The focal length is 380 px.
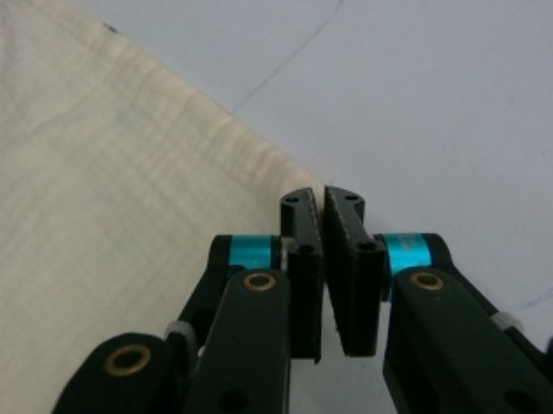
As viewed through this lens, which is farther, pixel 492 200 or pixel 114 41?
pixel 114 41

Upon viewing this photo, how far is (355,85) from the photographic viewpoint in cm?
15.4

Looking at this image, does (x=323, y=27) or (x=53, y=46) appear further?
(x=53, y=46)

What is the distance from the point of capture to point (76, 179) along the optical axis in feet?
0.516

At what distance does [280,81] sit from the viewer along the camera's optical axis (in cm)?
16.2

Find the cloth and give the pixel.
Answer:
[67,234]

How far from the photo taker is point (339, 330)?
0.088m

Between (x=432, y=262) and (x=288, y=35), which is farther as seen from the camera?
(x=288, y=35)

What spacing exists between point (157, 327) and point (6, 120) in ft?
0.444

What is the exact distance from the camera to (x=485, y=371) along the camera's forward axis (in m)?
0.050

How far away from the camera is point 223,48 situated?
0.581 ft

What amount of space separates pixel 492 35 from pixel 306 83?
0.255 feet

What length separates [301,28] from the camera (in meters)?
0.174

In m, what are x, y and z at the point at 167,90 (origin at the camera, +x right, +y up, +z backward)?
(-0.049, 0.052, -0.171)

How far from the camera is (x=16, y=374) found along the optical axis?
0.125 meters

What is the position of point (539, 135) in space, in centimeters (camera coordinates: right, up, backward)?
(9.1, 2.5, -13.1)

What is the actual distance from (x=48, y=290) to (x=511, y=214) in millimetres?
160

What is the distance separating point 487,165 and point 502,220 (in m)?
0.020
